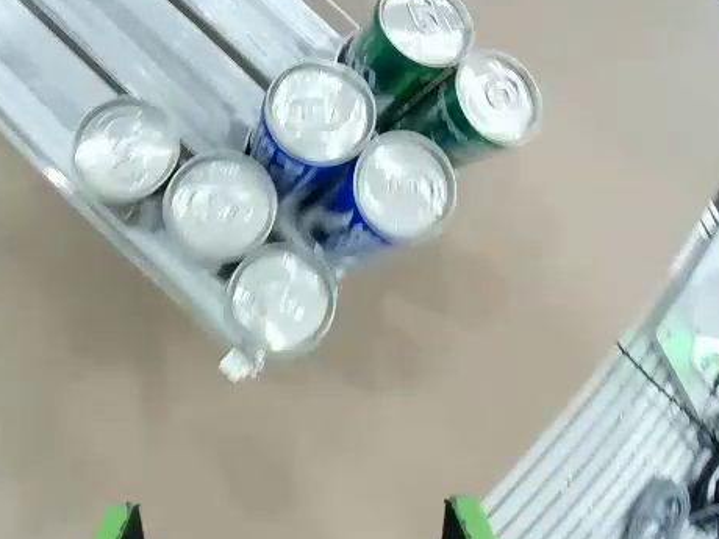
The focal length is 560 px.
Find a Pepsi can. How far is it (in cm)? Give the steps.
Pixel: (394, 199)
Edges: (351, 170), (423, 238)
Size in pixels = sqrt((423 - 351)^2 + (238 - 170)^2) = 99 px
Real size: about 4.6 cm
Distance from the camera = focal length * real size / size in pixels = 560 * 4.6 / 99 = 26.0 cm
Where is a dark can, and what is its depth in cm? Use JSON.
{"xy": [419, 35], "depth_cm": 25.0}
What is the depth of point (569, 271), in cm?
43.3
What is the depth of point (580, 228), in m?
0.433
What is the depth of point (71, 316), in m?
0.363
